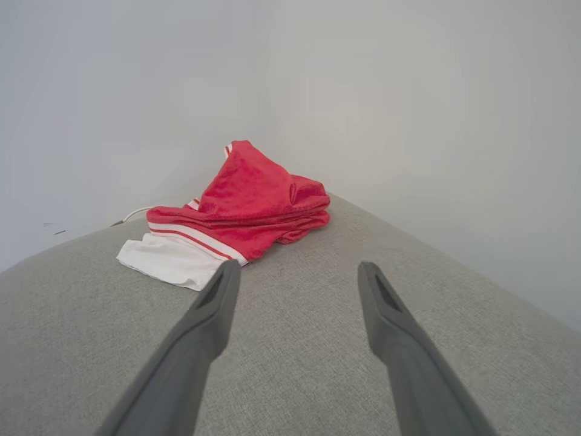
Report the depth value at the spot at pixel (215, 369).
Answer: Somewhere near 23.4 cm.
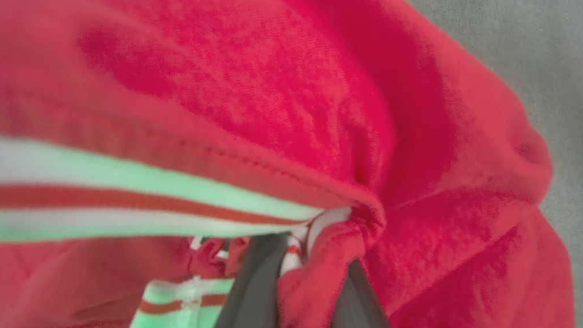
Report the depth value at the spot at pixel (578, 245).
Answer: Somewhere near 14.4 cm.
